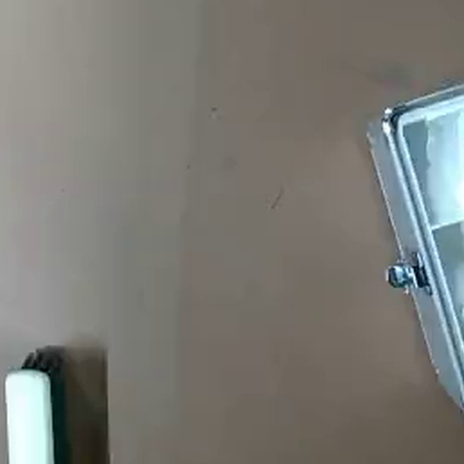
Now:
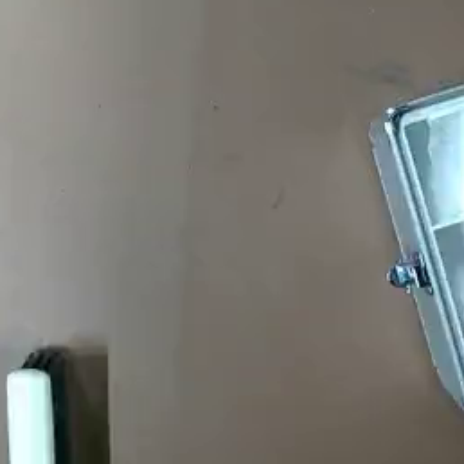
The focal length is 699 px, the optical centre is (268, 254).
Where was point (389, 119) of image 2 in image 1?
[387, 119]
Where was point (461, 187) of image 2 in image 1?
[459, 187]
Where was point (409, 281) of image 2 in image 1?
[407, 281]
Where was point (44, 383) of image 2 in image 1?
[43, 384]
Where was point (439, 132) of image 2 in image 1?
[437, 132]
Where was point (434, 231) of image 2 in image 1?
[432, 230]
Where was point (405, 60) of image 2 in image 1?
[403, 60]
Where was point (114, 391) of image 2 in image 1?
[113, 391]
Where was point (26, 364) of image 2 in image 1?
[25, 365]
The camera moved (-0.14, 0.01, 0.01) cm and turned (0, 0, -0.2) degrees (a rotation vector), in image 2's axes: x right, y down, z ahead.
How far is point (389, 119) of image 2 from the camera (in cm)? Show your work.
Match in image 1: (387, 119)
Lens distortion: small
With the camera's turn undone = (387, 119) rotated by (0, 0, 0.2) degrees = (387, 119)
Shift in x = 387 − 389 = -2 px, too small to triangulate
Depth ≈ 49.8 cm
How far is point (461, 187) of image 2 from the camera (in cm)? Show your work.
Match in image 1: (459, 187)
Lens distortion: small
With the camera's turn undone = (459, 187) rotated by (0, 0, 0.2) degrees = (459, 188)
Shift in x = 459 − 461 = -2 px, too small to triangulate
Depth ≈ 51.8 cm
